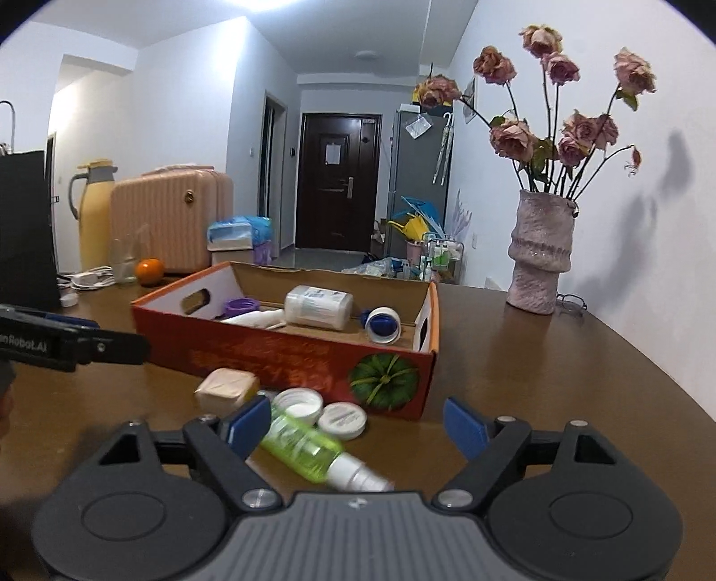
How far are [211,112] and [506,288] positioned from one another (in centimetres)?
281.5

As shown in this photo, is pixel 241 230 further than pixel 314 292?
Yes

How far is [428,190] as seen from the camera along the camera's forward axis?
293.7 cm

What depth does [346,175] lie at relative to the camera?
4.573 metres

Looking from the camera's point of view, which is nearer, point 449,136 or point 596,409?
point 596,409

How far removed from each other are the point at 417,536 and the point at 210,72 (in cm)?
346.4

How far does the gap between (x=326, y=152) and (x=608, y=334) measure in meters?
4.797

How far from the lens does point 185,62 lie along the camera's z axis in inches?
83.84

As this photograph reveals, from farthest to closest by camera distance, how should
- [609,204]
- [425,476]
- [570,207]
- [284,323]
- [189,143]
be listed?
[189,143]
[609,204]
[570,207]
[284,323]
[425,476]

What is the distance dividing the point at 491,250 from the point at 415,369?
1495 millimetres

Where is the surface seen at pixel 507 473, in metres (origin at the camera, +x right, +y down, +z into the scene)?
(0.035, 0.035, 0.067)

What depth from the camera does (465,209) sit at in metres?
2.183

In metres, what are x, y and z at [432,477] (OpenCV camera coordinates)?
(0.054, 0.116, 0.226)

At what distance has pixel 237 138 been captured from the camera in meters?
2.624

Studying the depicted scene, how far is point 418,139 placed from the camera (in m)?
2.754

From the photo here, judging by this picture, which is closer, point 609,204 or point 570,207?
point 570,207

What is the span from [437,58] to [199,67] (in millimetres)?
2432

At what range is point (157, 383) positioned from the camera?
11.87 inches

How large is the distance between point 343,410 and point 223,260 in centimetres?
49.9

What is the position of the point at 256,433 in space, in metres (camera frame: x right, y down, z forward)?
(-0.037, 0.040, 0.111)

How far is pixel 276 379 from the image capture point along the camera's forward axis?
298 mm

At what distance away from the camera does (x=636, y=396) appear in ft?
1.060

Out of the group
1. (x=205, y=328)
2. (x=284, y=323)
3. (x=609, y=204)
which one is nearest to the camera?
(x=205, y=328)
